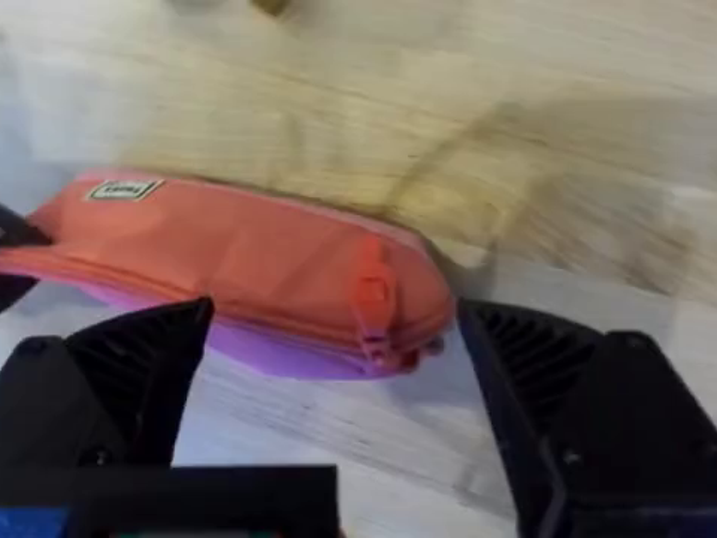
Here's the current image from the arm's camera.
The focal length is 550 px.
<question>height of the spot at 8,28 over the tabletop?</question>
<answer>About 0 mm</answer>
